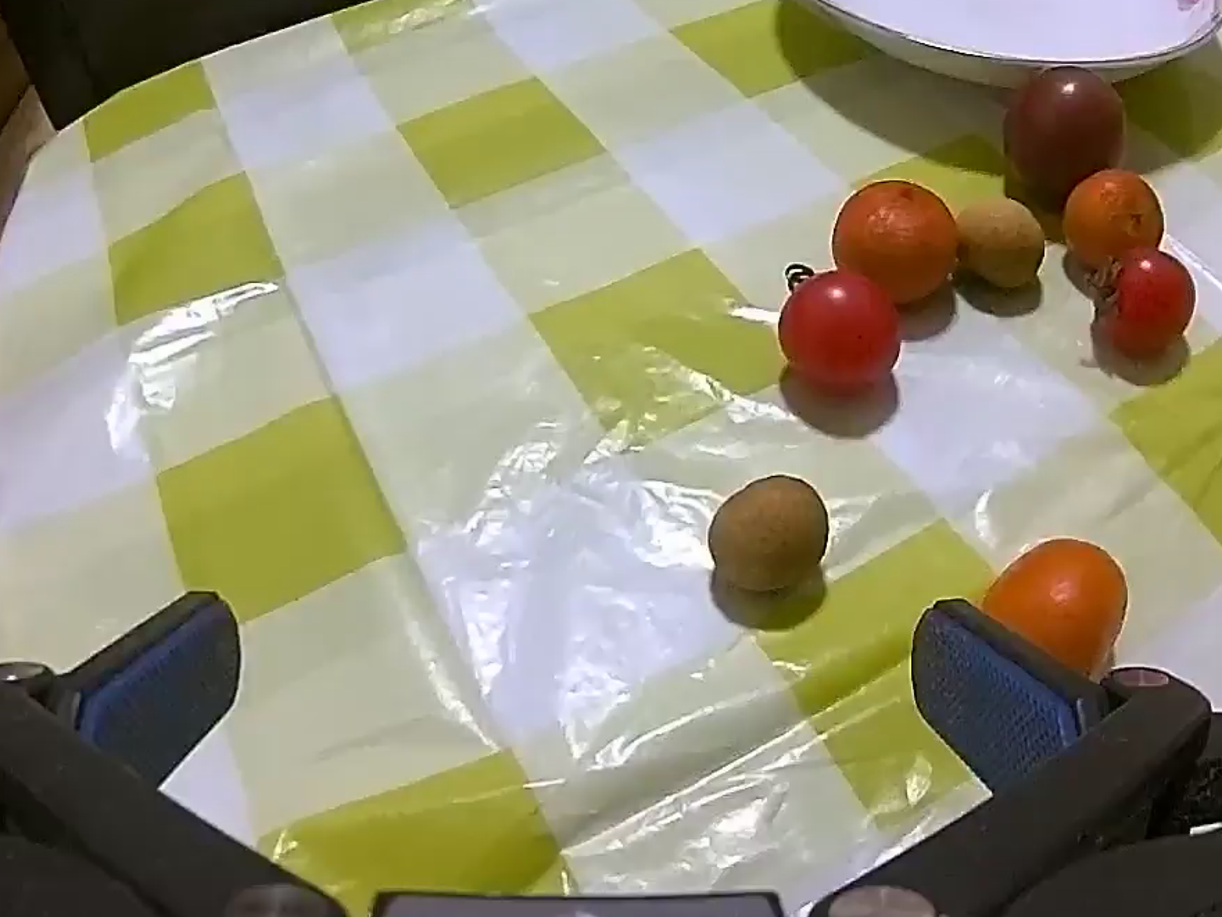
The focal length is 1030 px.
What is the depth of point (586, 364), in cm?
26.7
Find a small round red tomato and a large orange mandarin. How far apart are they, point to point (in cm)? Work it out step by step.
Small round red tomato: at (841, 325), depth ≈ 23.9 cm
Large orange mandarin: at (895, 232), depth ≈ 25.4 cm
Gap across the image ≈ 3.1 cm
Depth gap = 25.4 - 23.9 = 1.5 cm
Straight-line distance = √(gap across the image² + depth gap²) = √(3.1² + 1.5²) = 3.4 cm
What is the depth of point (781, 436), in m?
0.244
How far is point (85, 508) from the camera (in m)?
0.249
